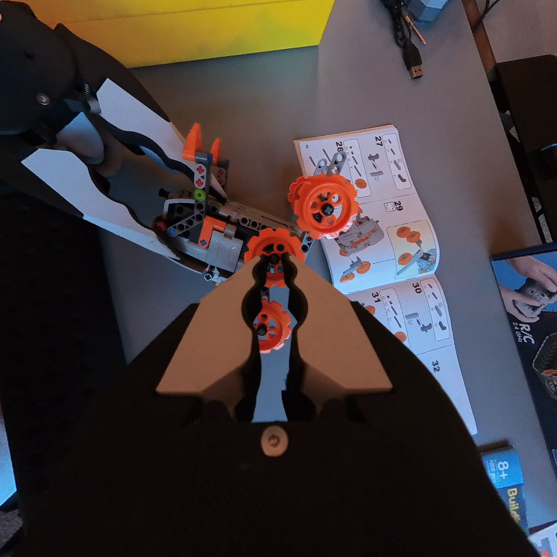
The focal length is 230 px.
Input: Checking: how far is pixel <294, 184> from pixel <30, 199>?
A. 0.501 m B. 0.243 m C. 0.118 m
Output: B.
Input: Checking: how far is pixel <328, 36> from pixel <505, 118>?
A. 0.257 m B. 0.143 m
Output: A.
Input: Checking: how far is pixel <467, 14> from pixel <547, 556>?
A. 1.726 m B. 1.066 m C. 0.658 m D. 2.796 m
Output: C.
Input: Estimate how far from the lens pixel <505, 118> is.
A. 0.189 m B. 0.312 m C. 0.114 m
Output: B.
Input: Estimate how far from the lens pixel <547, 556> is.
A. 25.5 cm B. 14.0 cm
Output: A.
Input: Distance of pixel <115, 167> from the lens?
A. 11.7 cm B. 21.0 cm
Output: B.
